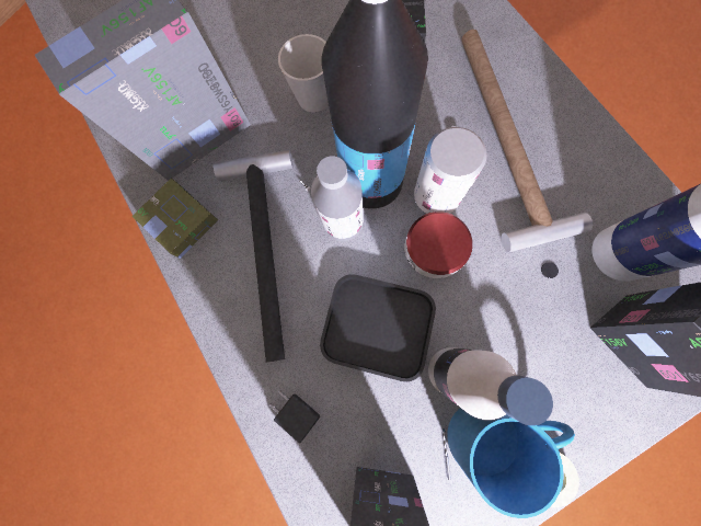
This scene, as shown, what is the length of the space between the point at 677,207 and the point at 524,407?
280 millimetres

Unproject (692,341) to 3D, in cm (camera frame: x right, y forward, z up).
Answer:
(31.5, 33.1, -7.2)

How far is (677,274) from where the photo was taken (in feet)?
1.553

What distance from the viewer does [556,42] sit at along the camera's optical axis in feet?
5.231

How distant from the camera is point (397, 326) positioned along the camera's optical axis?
47.6cm

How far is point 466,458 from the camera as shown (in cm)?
36.0

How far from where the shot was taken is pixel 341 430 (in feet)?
1.494

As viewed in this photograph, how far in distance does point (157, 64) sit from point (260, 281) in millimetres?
269

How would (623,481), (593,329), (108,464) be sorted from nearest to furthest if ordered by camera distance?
(593,329) → (623,481) → (108,464)

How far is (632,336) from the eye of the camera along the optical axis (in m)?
0.402

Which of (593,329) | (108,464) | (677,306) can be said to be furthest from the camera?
(108,464)

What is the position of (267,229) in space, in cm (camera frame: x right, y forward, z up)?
(-11.4, 49.6, 4.6)

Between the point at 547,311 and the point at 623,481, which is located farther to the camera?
the point at 623,481

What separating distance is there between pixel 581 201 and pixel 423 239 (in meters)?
0.236

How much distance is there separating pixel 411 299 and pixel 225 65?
47.4 centimetres

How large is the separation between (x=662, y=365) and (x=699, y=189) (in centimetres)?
18.9

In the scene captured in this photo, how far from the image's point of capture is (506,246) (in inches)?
18.98

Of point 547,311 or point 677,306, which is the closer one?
point 677,306

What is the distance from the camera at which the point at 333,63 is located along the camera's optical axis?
0.922ft

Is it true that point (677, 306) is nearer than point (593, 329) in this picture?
Yes

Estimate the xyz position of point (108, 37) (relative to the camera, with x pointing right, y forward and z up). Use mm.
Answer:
(-243, 362, 226)

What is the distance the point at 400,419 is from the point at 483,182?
1.123ft

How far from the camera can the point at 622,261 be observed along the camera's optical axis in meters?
0.436
